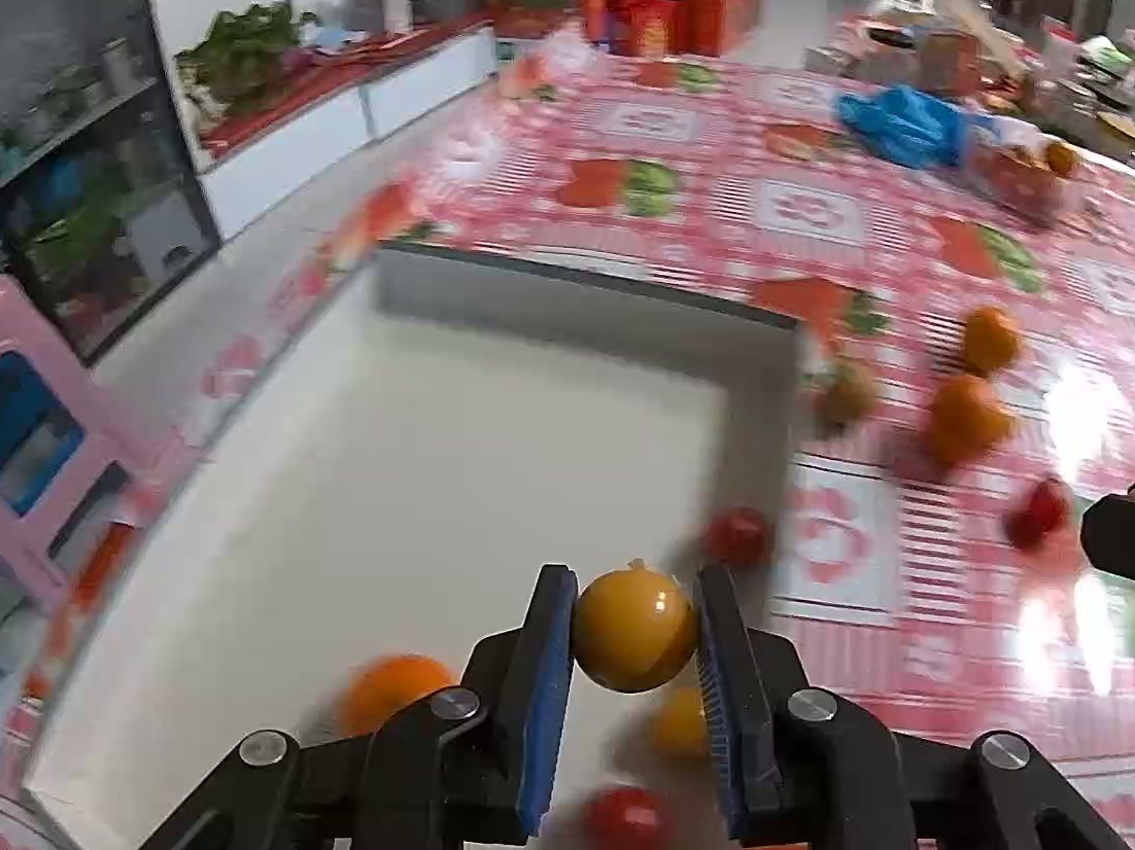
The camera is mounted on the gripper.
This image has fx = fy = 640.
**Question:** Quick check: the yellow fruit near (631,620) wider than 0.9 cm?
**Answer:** Yes

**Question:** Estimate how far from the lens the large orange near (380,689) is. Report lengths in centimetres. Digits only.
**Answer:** 14.9

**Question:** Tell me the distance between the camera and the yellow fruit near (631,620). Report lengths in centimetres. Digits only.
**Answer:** 10.4

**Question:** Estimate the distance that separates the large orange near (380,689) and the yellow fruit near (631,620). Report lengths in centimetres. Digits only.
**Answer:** 8.9

